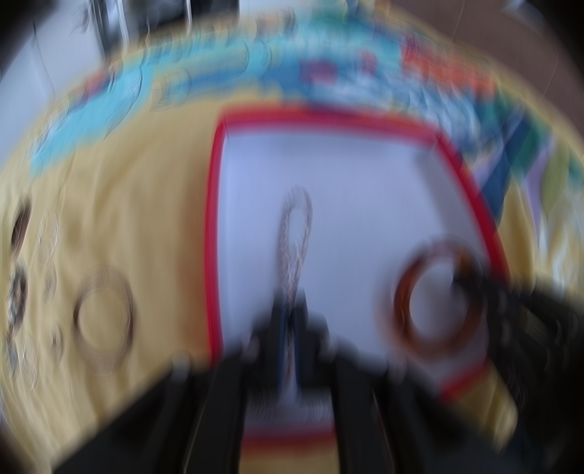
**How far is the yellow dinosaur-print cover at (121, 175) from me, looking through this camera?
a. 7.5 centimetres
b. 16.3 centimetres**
b

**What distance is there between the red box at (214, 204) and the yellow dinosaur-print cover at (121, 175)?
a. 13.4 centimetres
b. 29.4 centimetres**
a

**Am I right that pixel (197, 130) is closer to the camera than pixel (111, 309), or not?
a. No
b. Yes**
a

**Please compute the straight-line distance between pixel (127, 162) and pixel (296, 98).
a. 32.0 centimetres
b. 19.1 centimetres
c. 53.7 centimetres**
b

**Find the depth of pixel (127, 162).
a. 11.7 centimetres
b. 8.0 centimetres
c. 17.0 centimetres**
c

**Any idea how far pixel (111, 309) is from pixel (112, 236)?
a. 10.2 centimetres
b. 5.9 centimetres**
b

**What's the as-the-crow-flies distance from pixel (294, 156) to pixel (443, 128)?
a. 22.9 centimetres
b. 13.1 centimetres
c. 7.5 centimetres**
a

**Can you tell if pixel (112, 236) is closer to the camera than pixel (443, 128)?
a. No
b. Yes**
b

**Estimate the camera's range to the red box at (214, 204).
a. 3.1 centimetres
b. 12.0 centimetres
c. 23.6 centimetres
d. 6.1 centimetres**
b

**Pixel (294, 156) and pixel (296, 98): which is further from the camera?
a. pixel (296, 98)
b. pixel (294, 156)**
a

